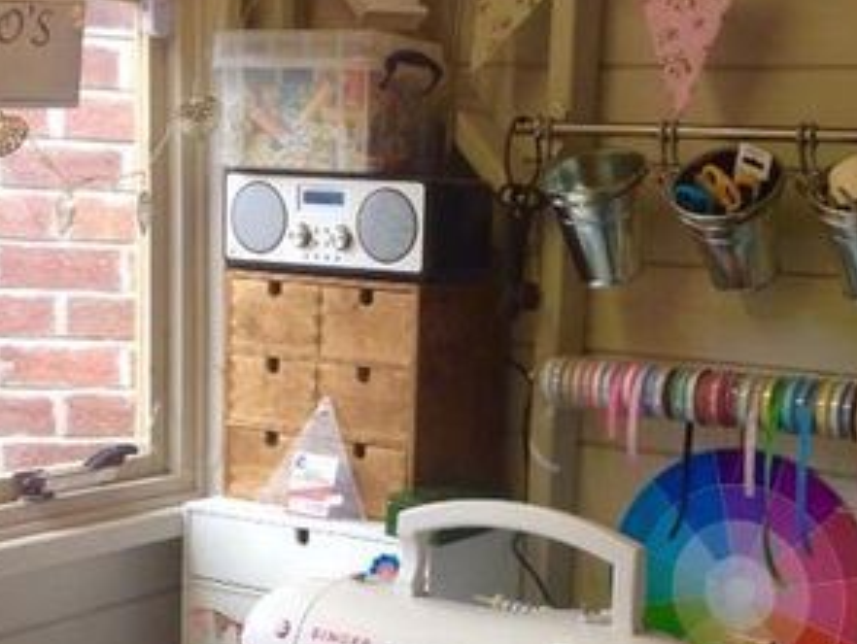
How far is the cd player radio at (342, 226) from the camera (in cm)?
227.7
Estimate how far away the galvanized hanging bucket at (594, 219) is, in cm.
214.3
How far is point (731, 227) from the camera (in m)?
2.074
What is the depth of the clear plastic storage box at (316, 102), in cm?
231.6
